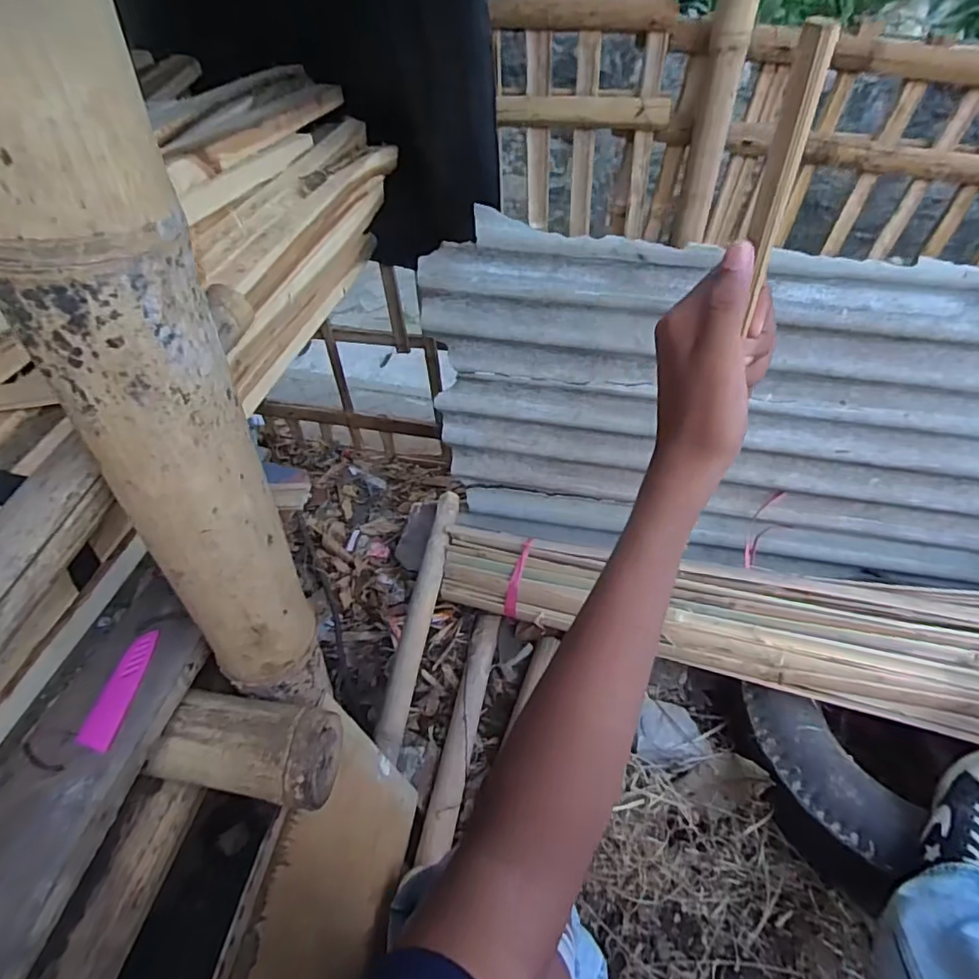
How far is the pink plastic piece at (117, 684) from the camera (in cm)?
45.5
